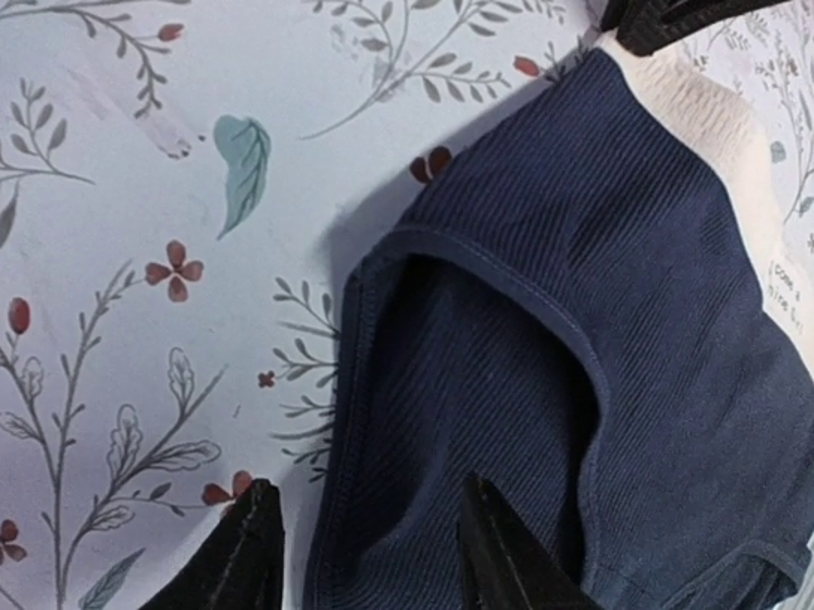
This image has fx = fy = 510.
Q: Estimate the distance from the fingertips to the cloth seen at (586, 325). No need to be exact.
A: Measured at the fingertips, my distance to the cloth seen at (586, 325) is 8 centimeters.
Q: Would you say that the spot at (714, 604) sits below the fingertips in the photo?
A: Yes.
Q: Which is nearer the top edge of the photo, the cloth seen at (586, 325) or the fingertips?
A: The cloth seen at (586, 325) is closer to the top edge than the fingertips.
